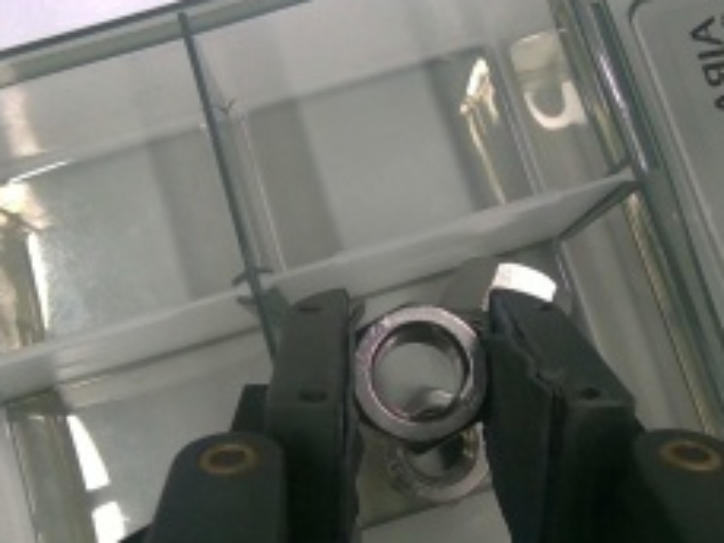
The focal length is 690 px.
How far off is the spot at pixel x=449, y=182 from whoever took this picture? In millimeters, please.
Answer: 155 millimeters.
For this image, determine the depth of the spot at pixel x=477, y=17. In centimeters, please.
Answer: 16.2 centimeters.
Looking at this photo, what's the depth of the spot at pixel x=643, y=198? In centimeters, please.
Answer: 11.3 centimeters.
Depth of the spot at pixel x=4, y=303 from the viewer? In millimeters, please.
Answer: 150 millimeters.
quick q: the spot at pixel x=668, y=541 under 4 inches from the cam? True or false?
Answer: True.
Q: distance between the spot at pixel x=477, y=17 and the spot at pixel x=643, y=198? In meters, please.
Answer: 0.070 meters.
